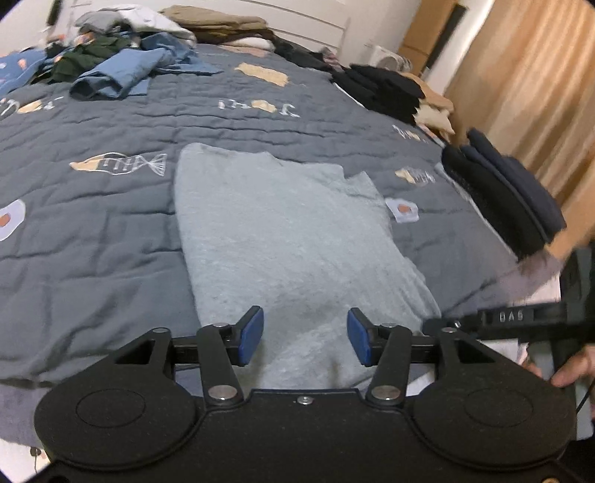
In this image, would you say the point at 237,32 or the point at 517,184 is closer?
the point at 517,184

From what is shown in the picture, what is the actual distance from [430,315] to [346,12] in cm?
208.0

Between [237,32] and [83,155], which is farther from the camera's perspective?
[237,32]

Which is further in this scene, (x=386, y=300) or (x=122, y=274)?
(x=386, y=300)

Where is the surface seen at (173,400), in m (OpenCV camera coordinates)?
(-0.031, 0.036, 0.052)

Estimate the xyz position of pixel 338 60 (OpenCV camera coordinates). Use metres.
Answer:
(0.249, -1.384, 1.742)

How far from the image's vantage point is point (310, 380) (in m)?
0.18

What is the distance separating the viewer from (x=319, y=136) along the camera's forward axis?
544mm

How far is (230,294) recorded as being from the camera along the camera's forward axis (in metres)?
0.18

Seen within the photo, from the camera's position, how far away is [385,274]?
252 millimetres

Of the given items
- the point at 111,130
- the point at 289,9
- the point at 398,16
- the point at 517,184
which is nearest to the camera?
the point at 111,130

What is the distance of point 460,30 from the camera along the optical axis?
1.28 m

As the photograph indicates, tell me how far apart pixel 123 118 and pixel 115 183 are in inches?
7.41

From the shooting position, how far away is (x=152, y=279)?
0.673 feet

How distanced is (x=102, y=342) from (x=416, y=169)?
64.5cm

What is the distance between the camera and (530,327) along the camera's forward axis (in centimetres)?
15.1

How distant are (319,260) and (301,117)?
47.0 centimetres

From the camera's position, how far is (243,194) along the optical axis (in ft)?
0.84

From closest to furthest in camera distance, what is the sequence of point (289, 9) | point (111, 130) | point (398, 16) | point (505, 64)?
1. point (111, 130)
2. point (505, 64)
3. point (289, 9)
4. point (398, 16)

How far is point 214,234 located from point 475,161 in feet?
2.01

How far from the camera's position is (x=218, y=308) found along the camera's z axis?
0.18 m

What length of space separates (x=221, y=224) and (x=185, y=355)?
0.491ft

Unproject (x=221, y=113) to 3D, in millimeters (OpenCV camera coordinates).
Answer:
(-162, -252, 471)
